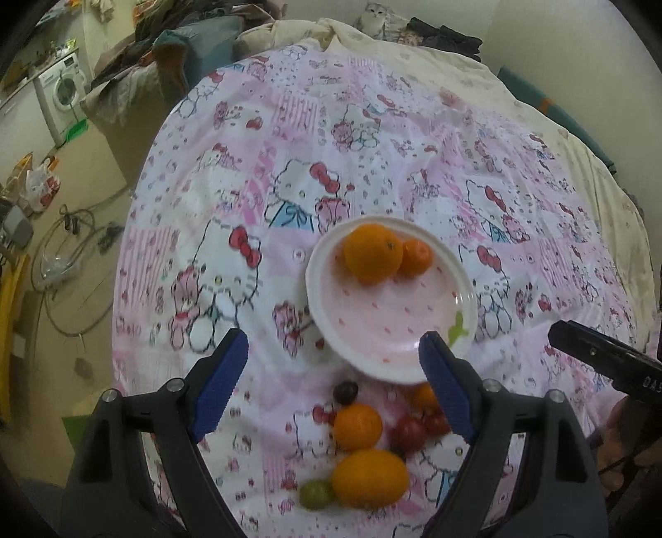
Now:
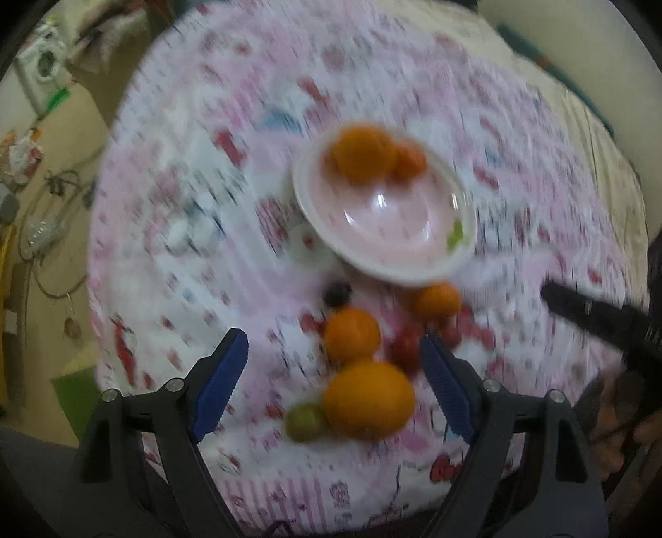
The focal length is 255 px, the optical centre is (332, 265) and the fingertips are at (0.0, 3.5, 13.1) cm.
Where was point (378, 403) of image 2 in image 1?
[379, 476]
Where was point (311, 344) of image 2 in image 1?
[322, 433]
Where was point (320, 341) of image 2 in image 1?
[330, 430]
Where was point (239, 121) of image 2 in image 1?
[252, 213]
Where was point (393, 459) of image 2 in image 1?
[390, 521]
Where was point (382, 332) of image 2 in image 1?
[385, 422]
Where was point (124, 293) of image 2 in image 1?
[151, 377]
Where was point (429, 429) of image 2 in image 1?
[423, 496]
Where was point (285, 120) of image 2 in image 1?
[296, 212]
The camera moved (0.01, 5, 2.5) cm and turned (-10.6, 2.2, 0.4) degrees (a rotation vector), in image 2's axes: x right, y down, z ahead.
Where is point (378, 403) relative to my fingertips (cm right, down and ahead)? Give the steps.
Same point in image 1: (379, 476)
Lens distortion: too large to triangulate
Depth ~ 13.5 cm
Right of the camera ~ 2.8 cm
Down from the camera ~ 8.3 cm
From the fingertips = (right, down, depth) - fingertips = (2.8, 8.3, 13.5) - (0.0, 3.5, 13.1) = (2.8, 4.8, 0.4) cm
Between the fingers? no
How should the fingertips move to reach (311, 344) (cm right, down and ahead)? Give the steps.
Same point in image 1: (322, 433)
Lens distortion: too large to triangulate
Depth ~ 18.8 cm
Right of the camera ~ -1.6 cm
Down from the camera ~ 6.0 cm
From the fingertips = (right, down, depth) - fingertips = (-1.6, 6.0, 18.8) - (0.0, 3.5, 13.1) = (-1.6, 2.5, 5.7) cm
Between the fingers? no
